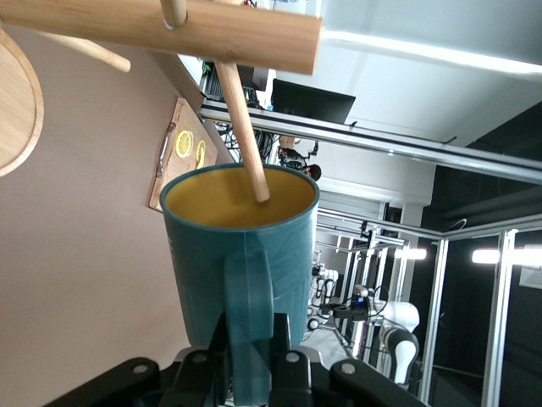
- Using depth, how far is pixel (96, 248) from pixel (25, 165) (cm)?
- 19.2 cm.
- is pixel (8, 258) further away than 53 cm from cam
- No.
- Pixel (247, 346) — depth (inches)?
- 4.9 in.
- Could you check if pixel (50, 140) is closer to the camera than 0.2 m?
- No.
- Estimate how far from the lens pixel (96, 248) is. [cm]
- 50.7 cm.
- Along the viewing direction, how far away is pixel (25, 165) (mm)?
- 349 mm.
